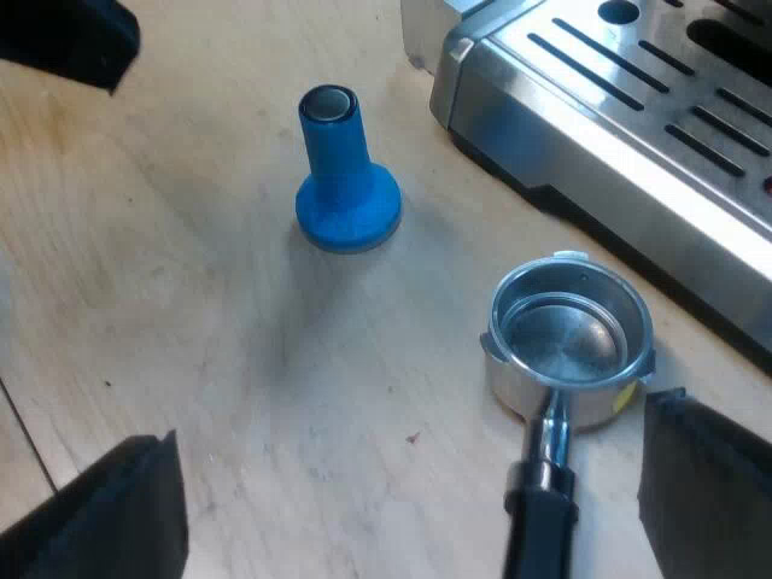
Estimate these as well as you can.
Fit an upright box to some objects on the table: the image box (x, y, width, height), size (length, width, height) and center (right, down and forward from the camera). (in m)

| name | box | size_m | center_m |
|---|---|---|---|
| blue tamper | [296, 86, 106, 166] | [0.048, 0.036, 0.070] | [-0.020, -0.049, 0.328] |

